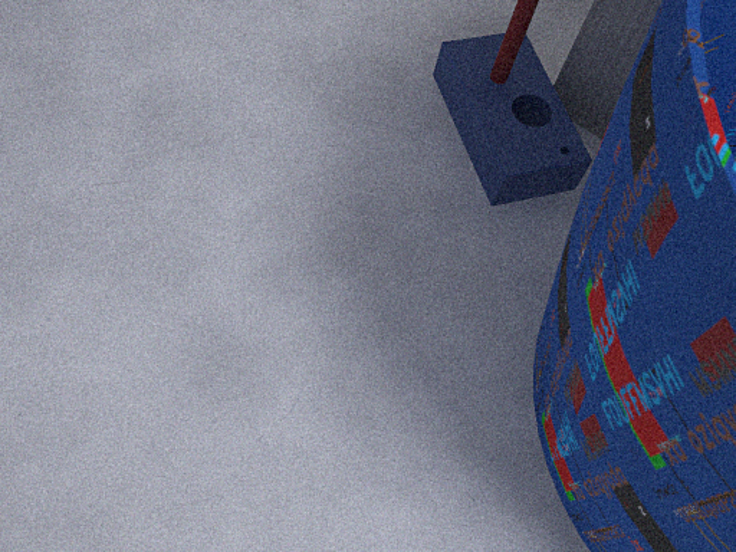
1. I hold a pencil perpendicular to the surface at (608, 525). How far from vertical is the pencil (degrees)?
81°
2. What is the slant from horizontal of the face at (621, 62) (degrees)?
90°
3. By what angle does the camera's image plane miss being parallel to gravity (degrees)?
60°
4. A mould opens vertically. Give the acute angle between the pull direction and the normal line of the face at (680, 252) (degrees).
87°
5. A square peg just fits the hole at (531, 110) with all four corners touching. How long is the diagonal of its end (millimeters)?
19 millimetres
